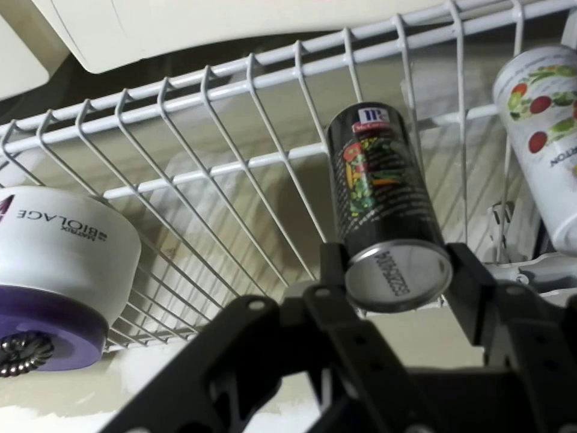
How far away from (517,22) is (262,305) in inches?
6.61

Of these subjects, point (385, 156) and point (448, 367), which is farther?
point (448, 367)

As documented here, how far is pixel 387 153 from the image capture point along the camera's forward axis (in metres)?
0.18

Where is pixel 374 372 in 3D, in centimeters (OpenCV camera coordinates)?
(1.7, 3.1, 8.6)

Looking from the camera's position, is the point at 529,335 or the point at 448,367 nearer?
the point at 529,335

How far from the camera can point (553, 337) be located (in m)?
0.09

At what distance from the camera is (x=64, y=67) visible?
21.36 inches

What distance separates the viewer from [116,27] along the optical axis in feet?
1.46

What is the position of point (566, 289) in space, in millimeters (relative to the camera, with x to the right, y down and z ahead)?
(213, 56, 325)

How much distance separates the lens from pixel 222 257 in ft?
1.17

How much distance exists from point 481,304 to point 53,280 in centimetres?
21.9

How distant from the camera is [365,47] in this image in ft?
0.70

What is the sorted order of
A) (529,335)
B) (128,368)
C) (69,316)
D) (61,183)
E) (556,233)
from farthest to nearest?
(128,368)
(61,183)
(69,316)
(556,233)
(529,335)

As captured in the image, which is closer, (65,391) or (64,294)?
(64,294)

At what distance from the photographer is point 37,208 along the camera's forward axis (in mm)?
261

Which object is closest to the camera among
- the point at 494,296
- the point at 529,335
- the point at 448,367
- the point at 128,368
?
the point at 529,335

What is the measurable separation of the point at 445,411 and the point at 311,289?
56 mm

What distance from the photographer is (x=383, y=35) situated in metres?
0.21

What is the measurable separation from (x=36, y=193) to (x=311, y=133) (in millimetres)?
164

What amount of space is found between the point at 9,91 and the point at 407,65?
44.2cm

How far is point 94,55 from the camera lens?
0.47m

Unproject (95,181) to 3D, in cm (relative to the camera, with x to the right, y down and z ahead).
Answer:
(-11.8, -2.2, 27.9)
